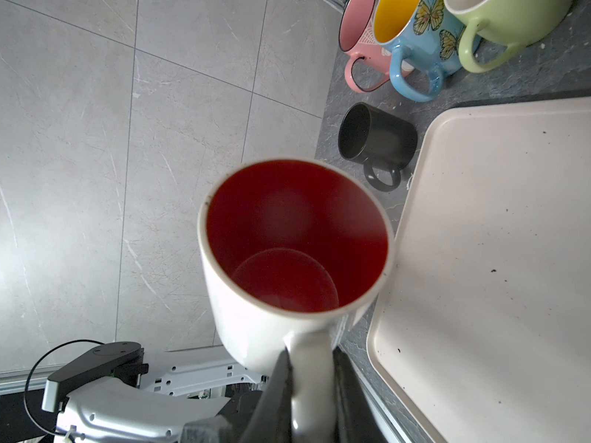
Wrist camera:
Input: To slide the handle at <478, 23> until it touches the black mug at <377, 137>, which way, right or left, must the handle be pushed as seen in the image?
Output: Left.
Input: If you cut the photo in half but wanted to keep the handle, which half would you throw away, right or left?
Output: Left.
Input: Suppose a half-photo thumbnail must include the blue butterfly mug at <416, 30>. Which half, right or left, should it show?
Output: Right.
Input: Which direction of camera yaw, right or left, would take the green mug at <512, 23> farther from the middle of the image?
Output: Left.
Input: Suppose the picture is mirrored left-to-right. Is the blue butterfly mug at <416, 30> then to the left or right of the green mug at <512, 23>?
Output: Right.
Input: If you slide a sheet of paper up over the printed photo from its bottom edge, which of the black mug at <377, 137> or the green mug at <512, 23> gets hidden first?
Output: The black mug.
